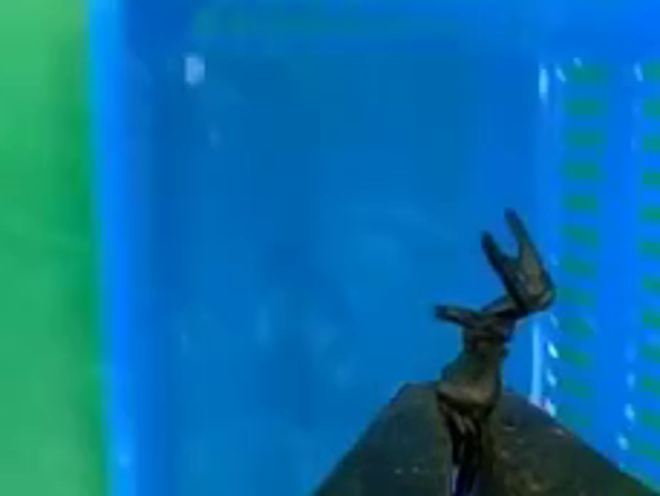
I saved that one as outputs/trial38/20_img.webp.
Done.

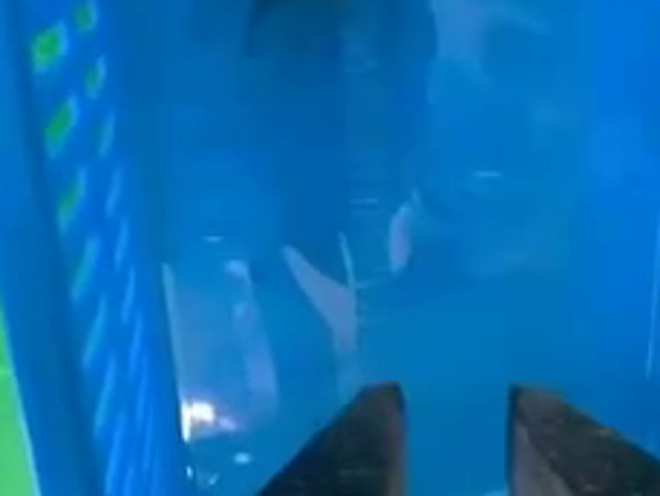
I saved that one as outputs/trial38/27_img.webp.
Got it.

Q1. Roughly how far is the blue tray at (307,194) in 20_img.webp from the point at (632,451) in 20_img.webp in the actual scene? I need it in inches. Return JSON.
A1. {"estimate_in": 3.4}

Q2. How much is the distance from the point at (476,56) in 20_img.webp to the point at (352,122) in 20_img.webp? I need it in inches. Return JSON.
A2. {"estimate_in": 1.2}

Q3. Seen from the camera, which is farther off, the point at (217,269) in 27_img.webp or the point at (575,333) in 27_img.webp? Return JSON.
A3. {"estimate": "point at (575,333) in 27_img.webp"}

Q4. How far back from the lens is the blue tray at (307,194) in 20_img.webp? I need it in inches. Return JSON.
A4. {"estimate_in": 7.8}

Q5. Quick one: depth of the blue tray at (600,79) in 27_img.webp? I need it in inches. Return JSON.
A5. {"estimate_in": 5.7}

